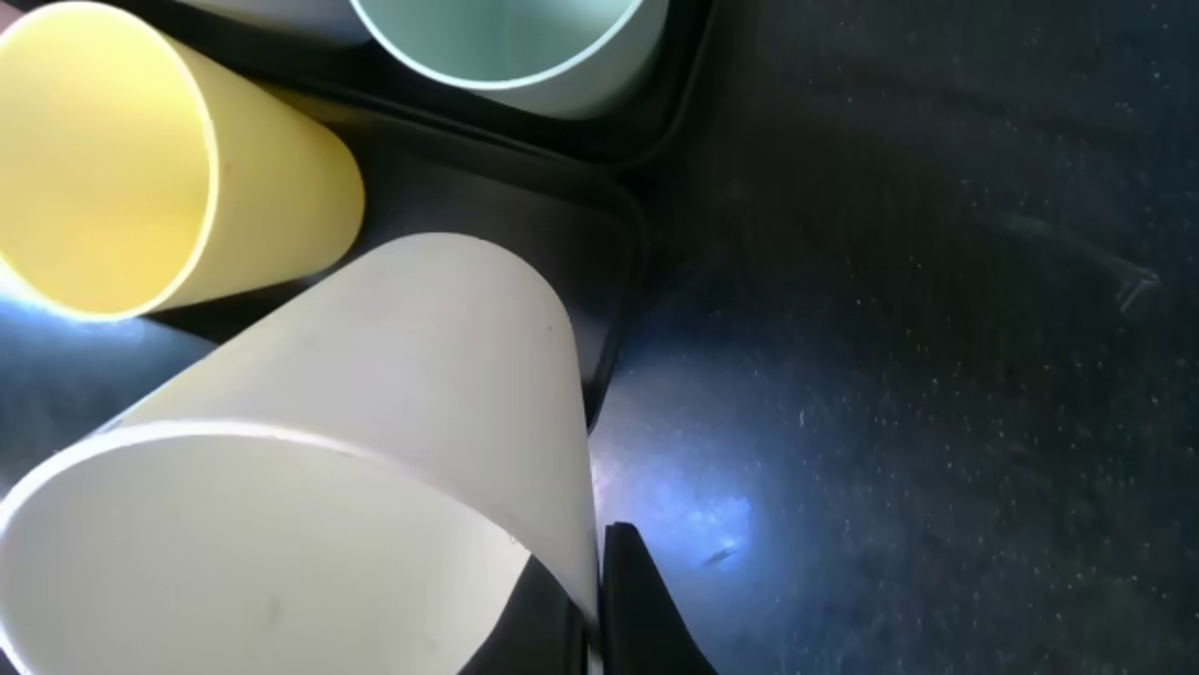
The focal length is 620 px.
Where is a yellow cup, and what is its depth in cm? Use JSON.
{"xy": [171, 188], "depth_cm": 18.0}
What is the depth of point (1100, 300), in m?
0.189
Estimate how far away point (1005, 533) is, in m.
0.202
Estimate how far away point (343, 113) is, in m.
0.214
